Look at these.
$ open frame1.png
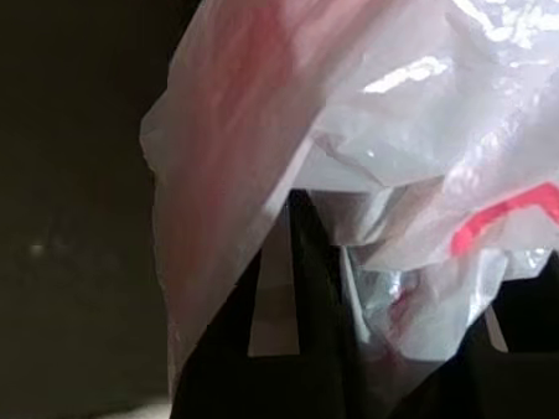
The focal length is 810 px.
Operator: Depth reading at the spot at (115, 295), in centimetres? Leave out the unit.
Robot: 41.5
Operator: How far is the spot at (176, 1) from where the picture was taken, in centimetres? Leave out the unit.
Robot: 38.9
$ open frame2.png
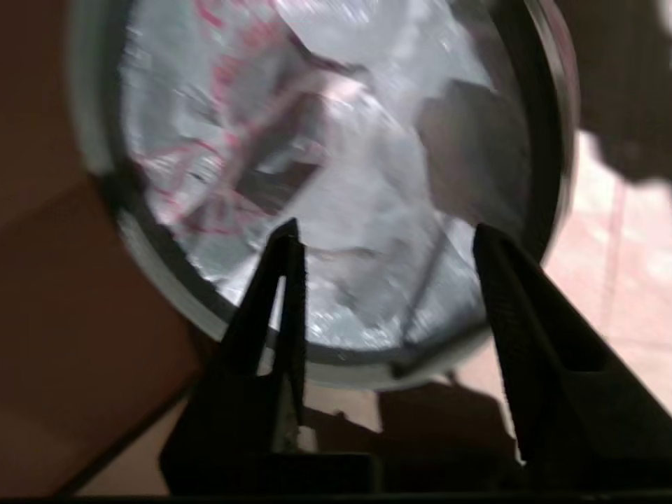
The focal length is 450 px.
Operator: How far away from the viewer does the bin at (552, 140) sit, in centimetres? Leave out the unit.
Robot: 17.3
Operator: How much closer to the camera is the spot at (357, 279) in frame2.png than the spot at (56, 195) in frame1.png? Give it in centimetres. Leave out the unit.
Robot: 13.6
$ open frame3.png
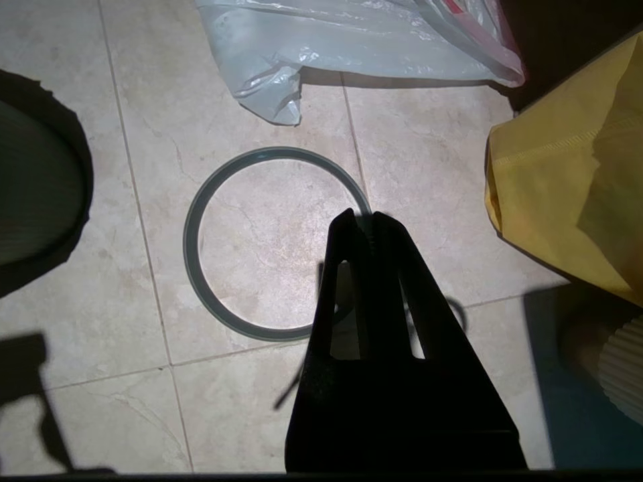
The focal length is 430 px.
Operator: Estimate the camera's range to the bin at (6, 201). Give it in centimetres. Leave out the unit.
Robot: 42.4
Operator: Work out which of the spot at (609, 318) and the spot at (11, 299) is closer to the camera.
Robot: spot at (609, 318)
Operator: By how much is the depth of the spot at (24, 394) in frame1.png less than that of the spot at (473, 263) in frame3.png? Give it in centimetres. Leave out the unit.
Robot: 16.7
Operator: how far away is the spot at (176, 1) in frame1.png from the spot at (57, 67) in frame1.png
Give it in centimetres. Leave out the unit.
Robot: 6.5
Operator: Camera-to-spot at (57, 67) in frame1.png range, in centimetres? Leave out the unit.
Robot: 38.0
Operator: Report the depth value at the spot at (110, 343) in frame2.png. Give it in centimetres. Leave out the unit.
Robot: 65.7
